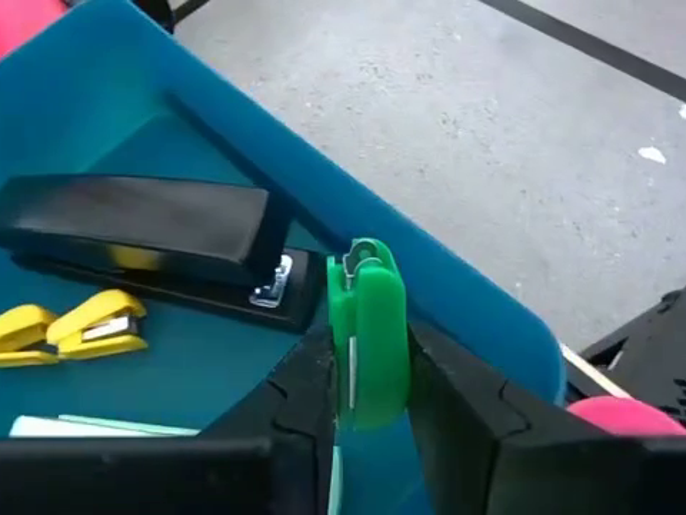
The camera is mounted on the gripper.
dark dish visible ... NO.
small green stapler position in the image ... <368, 322>
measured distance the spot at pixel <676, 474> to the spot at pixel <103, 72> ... 260 mm.
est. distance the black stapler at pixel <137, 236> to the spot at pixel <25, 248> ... 76 mm.
